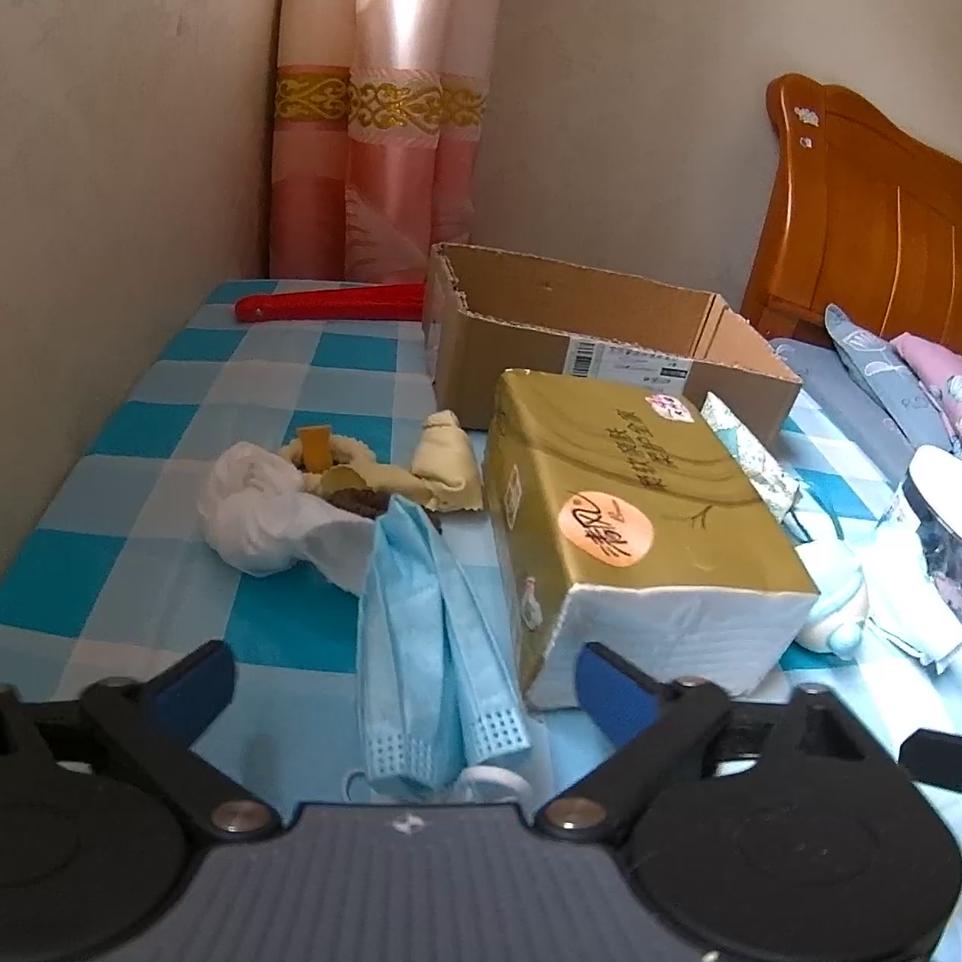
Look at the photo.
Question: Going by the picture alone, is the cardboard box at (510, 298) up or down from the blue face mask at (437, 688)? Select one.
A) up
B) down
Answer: A

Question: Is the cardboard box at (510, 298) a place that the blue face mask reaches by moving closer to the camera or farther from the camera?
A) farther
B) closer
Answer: A

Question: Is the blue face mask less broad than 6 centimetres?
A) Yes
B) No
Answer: A

